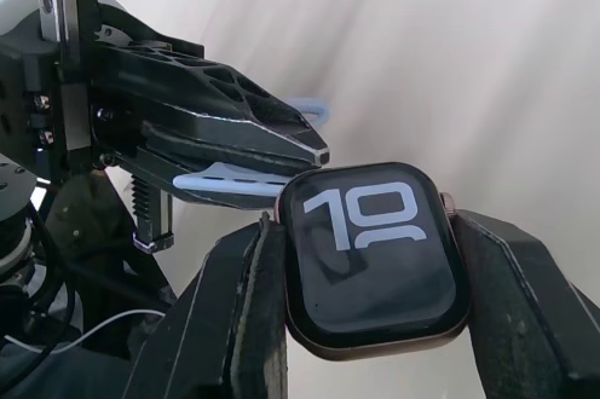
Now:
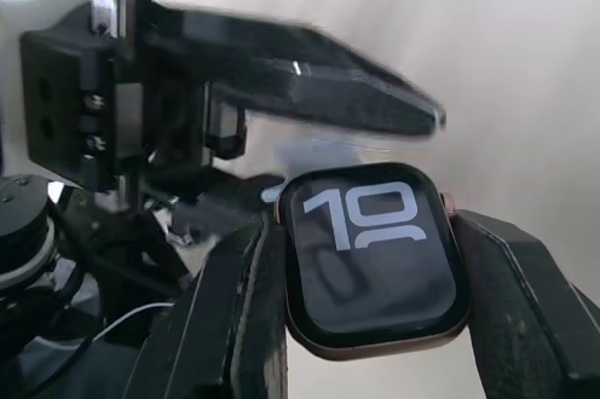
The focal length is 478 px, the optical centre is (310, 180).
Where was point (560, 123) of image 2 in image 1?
[508, 150]
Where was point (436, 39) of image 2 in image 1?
[397, 62]
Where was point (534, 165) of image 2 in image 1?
[483, 189]
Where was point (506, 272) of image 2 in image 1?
on the gripper
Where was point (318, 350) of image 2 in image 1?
on the gripper
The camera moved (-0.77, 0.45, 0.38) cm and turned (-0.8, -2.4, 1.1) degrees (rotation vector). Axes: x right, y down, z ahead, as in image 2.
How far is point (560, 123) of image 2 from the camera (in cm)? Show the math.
Same point in image 1: (508, 150)
Lens distortion: small
Corrected for the turn = (508, 150) rotated by (0.8, 2.4, -1.1) degrees = (531, 139)
Parallax in x = 531 - 560 = -29 px
Pixels from centre = 531 - 310 = 221 px
Depth = (focal length * move right - pixels from centre * move ahead) / parallax = (478 * (-0.77) - 221 * 0.38) / (-29) = (-368.06 - 83.98) / (-29) = -452.04 / (-29) = 15.6 cm
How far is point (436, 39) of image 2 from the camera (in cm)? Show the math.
Same point in image 1: (397, 62)
Lens distortion: small
Corrected for the turn = (397, 62) rotated by (0.8, 2.4, -1.1) degrees = (416, 52)
Parallax in x = 416 - 436 = -20 px
Pixels from centre = 416 - 310 = 106 px
Depth = (focal length * move right - pixels from centre * move ahead) / parallax = (478 * (-0.77) - 106 * 0.38) / (-20) = (-368.06 - 40.28) / (-20) = -408.34 / (-20) = 20.4 cm
